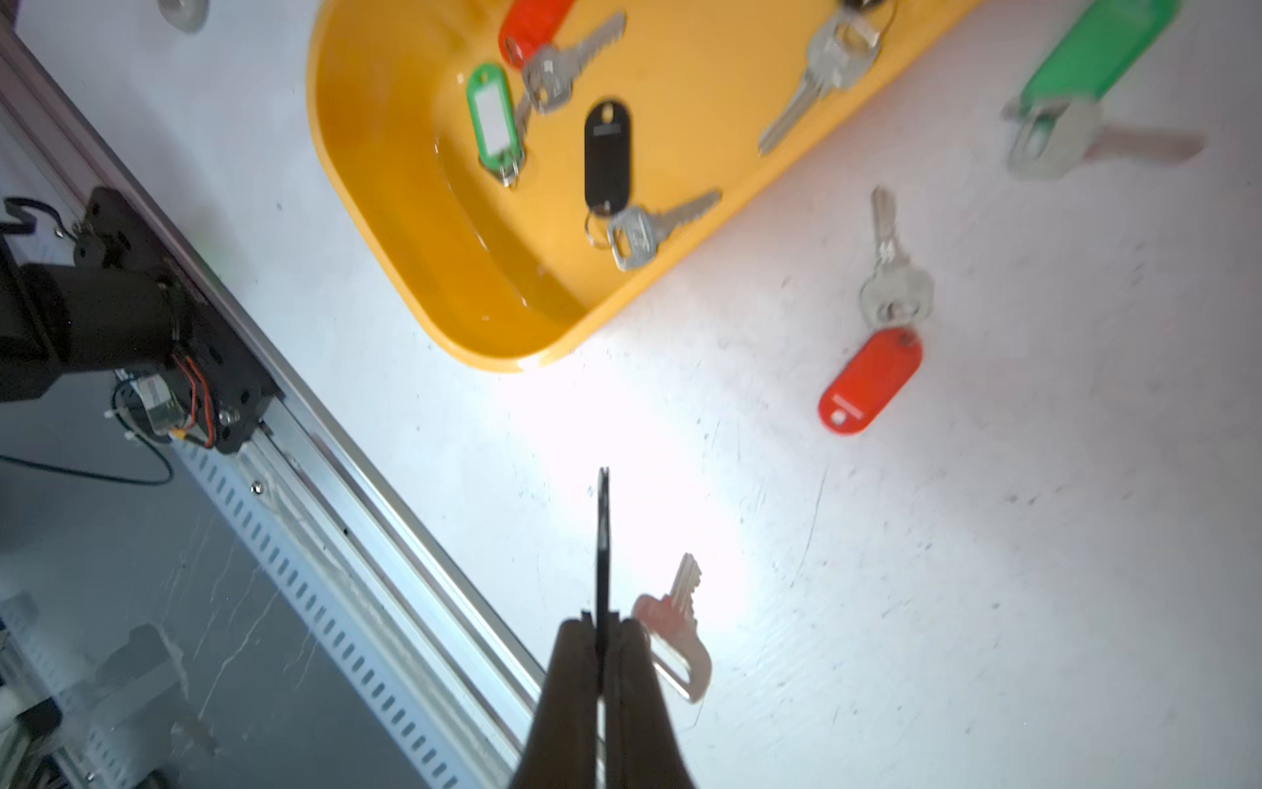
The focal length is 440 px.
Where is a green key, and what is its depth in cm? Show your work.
Location: (1119, 28)
Edges: (1071, 29), (1122, 75)
Size in the image = sqrt((1122 - 1071)**2 + (75 - 29)**2) = 69 px
Real size ~ 2.3 cm
Distance from the camera = focal length * real size / size in the image = 440 * 2.3 / 69 = 14.7 cm
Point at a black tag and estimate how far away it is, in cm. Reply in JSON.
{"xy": [607, 129], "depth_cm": 20.6}
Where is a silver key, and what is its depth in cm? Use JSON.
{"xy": [554, 67], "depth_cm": 21.0}
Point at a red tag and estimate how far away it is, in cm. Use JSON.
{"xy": [883, 365], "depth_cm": 18.8}
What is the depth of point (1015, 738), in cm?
19.6
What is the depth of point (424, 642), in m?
0.297
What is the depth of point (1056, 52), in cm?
15.6
